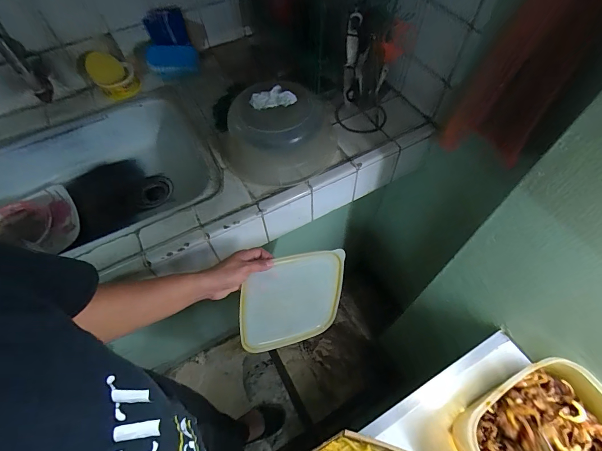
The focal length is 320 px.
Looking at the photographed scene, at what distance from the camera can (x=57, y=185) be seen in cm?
82.4

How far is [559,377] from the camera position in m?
0.478

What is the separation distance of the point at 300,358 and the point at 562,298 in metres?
0.956

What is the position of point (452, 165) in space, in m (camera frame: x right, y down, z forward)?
(0.413, -0.164, 0.871)

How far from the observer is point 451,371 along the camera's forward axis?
0.541m

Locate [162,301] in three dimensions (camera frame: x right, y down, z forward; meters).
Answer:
(-0.197, 0.109, 0.455)

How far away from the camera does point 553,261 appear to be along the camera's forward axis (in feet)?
1.381

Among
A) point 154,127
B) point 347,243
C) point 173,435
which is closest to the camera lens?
point 173,435

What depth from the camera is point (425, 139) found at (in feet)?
2.313

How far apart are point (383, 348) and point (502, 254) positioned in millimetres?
821

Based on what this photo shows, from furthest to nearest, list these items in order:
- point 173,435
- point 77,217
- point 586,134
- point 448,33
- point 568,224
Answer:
point 77,217 → point 448,33 → point 568,224 → point 586,134 → point 173,435

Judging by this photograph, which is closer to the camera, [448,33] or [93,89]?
[448,33]

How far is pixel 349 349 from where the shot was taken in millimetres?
1222

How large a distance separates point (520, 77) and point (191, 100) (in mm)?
733

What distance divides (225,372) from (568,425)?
1.061 metres

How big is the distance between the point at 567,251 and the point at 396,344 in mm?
885

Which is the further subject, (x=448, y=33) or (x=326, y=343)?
(x=326, y=343)

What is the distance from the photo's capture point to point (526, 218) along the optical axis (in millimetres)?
423

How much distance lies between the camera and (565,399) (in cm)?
47.6

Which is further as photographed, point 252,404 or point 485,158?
point 252,404

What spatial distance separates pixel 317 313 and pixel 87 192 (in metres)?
0.705

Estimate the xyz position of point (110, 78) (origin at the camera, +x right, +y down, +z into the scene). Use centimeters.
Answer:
(-54.4, -42.1, 91.1)

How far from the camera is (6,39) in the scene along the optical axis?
0.647 m
